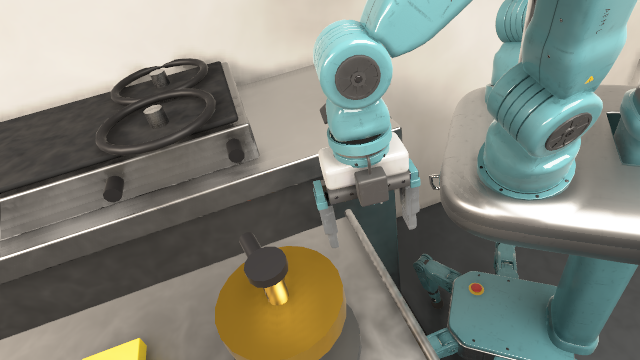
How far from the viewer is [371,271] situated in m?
0.648

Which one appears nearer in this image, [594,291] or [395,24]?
[395,24]

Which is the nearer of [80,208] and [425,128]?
[80,208]

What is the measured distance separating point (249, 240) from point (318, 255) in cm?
10.2

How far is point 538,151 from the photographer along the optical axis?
1.725 feet

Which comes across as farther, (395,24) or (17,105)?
(17,105)

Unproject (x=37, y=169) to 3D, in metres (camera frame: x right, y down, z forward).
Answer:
(-0.618, -0.023, 0.818)

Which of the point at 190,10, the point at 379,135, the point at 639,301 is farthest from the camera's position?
the point at 639,301

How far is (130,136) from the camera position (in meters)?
0.866

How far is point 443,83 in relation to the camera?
1.539 m

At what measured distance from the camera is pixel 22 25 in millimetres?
1011

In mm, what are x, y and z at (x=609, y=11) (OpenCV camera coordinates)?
(294, -171, 380)

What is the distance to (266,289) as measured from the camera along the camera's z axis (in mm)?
456

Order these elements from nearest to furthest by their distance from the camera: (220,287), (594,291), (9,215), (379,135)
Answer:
1. (379,135)
2. (220,287)
3. (9,215)
4. (594,291)

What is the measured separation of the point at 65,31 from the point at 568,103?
4.005 feet

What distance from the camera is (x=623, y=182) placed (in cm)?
62.1

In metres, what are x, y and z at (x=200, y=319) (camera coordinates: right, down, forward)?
(-0.202, 0.236, 0.632)

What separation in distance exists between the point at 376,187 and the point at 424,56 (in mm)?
1202

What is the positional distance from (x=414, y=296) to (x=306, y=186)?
2.867ft

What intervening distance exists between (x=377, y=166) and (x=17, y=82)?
118.6cm

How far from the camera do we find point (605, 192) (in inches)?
24.06

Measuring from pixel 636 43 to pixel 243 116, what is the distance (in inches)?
76.17

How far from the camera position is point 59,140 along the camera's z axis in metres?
0.915
